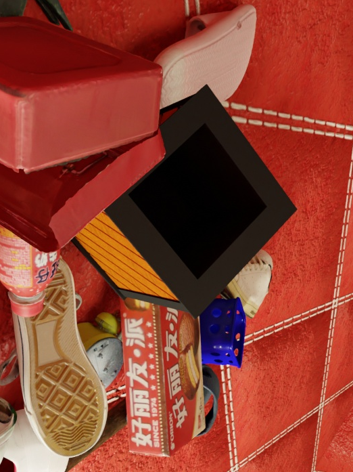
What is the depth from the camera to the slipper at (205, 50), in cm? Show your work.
Edges: (222, 11), (222, 102)
Real size across the line of sight ≈ 10.2 cm
Size in the image = 102 − 11 = 91 px
Focal length ≈ 620 px
Distance = focal length × real size / size in the image = 620 × 10.2 / 91 = 69.5 cm
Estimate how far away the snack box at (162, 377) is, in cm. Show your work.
Edges: (158, 305), (167, 456)
Real size across the line of sight ≈ 19.7 cm
Size in the image = √((167 − 158)² + (456 − 305)²) = 151 px
Distance = focal length × real size / size in the image = 620 × 19.7 / 151 = 80.9 cm
